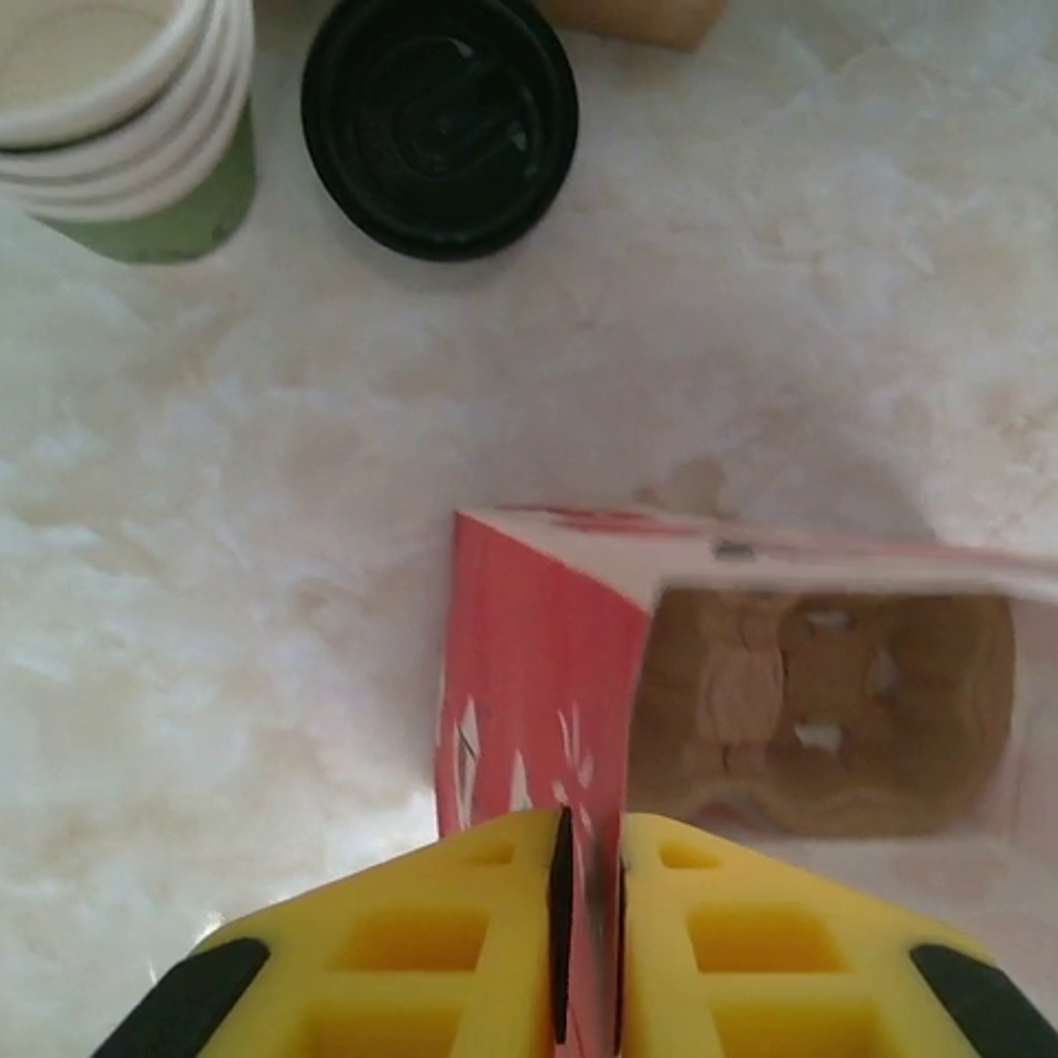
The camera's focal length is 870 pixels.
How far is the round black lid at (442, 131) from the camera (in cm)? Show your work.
Actual span ≈ 9.1 cm
Edges: (303, 131), (578, 131)
Span in the image = 578 − 303 = 275 px
Distance from the camera = focal length × actual span ÷ span in the image = 870 × 9.1 ÷ 275 = 28.8 cm
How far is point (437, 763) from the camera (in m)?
0.318
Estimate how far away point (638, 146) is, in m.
0.334
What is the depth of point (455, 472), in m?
0.325
